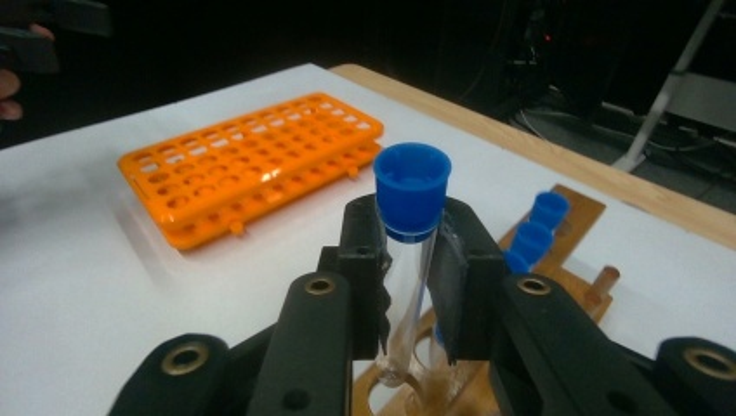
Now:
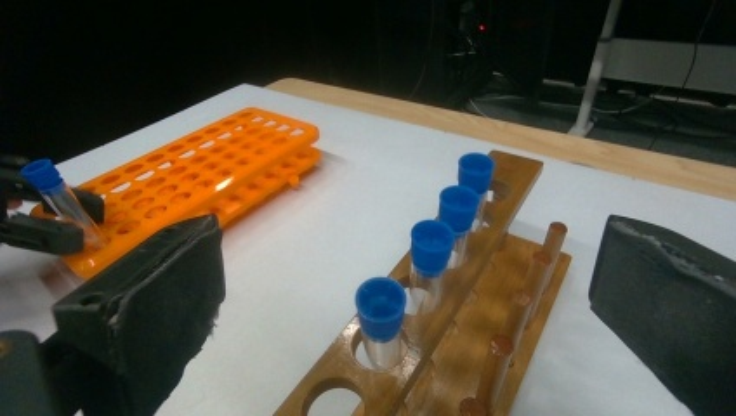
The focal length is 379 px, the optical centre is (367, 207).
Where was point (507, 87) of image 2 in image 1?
[562, 103]
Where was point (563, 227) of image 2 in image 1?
[616, 273]
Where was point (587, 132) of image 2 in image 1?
[637, 165]
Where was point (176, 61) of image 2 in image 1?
[242, 26]
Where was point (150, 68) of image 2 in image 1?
[217, 29]
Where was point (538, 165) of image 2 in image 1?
[601, 208]
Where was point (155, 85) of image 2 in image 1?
[219, 46]
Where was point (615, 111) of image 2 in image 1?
[671, 148]
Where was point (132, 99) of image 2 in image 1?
[196, 57]
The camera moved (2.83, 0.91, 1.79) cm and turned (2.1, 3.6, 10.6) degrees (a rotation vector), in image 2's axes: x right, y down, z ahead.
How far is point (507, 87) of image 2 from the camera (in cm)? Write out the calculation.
In image 1: (562, 103)
Lens distortion: small
With the camera's turn undone = (562, 103) rotated by (-2.1, -3.6, -10.6) degrees = (511, 90)
Shift in x = 511 - 507 = 4 px, too small to triangulate
Depth by eye: about 211.6 cm
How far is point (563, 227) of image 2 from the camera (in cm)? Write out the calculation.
In image 1: (616, 273)
Lens distortion: small
With the camera's turn undone = (616, 273) rotated by (-2.1, -3.6, -10.6) degrees = (593, 241)
Shift in x = 593 - 563 = 30 px
Pixels from centre = 593 - 367 = 226 px
Depth = (focal length * move right - pixels from centre * move ahead) / shift = (379 * 2.83 - 226 * 1.79) / 30 = (1072.57 - 404.54) / 30 = 668.03 / 30 = 22.3 cm
